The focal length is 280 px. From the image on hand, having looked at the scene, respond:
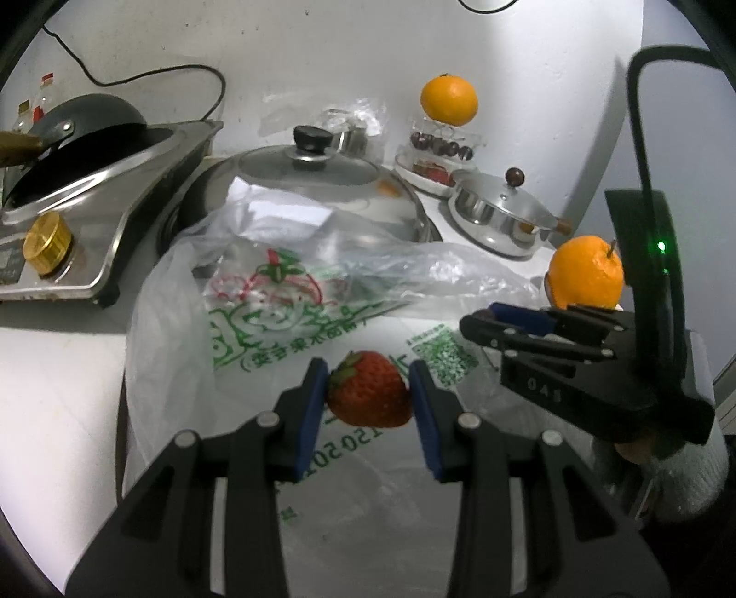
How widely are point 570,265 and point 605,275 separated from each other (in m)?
0.040

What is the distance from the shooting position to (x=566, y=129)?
1.701 ft

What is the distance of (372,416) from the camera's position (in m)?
0.105

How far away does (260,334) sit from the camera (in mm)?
160

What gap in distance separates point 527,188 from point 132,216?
832 mm

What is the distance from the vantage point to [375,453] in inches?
5.50

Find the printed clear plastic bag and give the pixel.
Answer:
(257, 322)

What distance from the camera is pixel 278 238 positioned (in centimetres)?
15.3

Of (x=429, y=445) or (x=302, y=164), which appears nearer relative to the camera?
(x=429, y=445)

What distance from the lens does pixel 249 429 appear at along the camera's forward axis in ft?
0.231

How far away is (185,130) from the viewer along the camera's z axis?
0.932 feet

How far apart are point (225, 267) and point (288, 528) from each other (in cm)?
14.8

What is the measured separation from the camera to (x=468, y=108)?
1.129 feet

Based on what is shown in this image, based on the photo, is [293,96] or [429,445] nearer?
[429,445]

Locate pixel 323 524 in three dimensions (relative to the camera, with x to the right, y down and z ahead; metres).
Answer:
(-0.021, 0.111, 0.104)

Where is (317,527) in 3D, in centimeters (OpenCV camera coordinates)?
(-2.4, 11.2, 10.2)

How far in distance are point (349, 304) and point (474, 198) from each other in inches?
8.91

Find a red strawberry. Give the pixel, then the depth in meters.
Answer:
[370, 395], 0.104 meters
